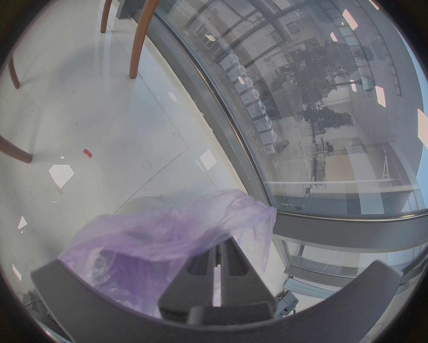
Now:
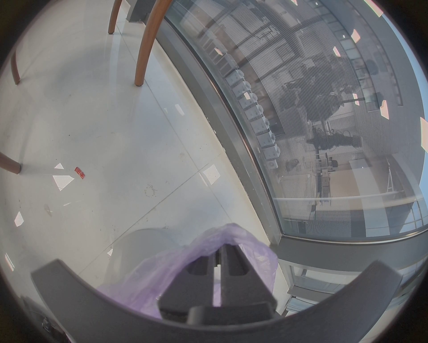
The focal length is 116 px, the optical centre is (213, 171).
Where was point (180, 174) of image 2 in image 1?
[172, 150]
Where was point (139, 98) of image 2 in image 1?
[134, 89]
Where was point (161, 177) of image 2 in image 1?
[156, 153]
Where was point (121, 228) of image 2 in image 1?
[123, 197]
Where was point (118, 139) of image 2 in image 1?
[119, 124]
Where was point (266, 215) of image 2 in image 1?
[254, 189]
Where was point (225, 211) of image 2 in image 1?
[214, 184]
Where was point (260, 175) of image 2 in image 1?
[246, 152]
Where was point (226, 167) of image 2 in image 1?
[214, 145]
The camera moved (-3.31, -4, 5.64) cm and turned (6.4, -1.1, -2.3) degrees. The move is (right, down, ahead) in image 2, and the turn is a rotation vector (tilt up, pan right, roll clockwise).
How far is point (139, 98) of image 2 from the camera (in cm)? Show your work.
In image 1: (134, 89)
Lens distortion: too large to triangulate
Depth ≈ 26.0 cm
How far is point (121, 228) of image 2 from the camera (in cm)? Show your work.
In image 1: (123, 197)
Lens distortion: too large to triangulate
Depth ≈ 20.9 cm
